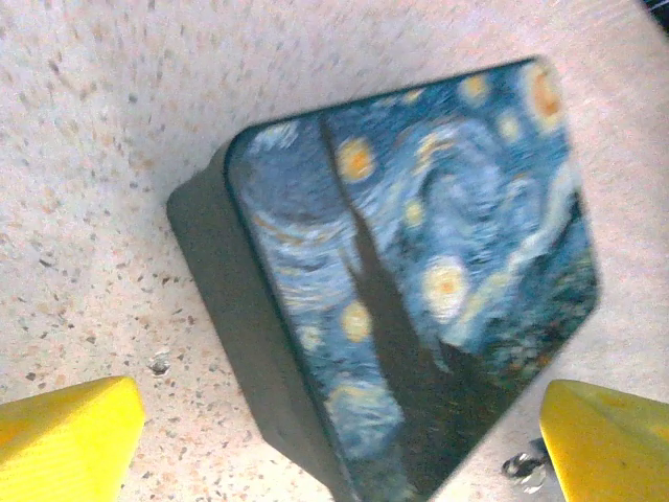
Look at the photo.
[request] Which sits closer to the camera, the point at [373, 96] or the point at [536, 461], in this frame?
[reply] point at [373, 96]
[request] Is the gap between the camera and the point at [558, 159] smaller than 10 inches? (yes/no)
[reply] Yes
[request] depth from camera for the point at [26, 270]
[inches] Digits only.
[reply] 5.3
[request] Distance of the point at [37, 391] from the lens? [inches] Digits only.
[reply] 5.3
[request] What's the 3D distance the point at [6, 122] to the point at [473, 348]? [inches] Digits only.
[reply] 7.0
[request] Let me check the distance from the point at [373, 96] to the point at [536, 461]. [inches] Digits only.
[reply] 11.9
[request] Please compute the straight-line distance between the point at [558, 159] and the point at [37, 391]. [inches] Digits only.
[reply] 9.0
